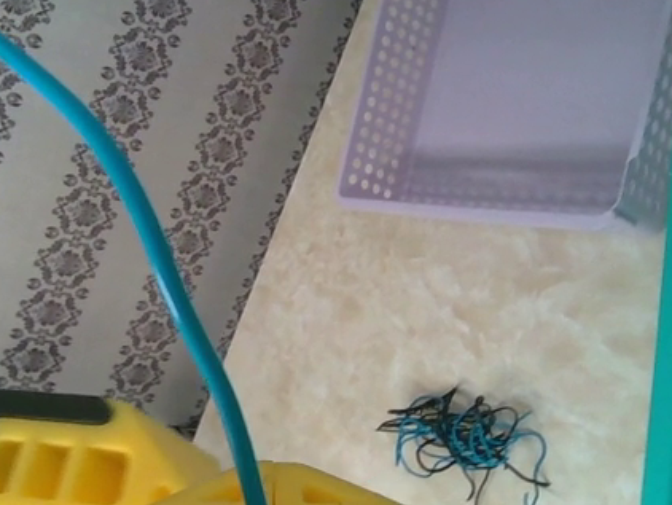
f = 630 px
camera depth of the spot at pixel 175,110:
27.3 inches
the spot at pixel 238,375 camera depth:
28.8 inches
lens-to-spot at pixel 378,147 distance:
23.2 inches
the spot at pixel 656,383 depth from viewpoint:
12.8 inches
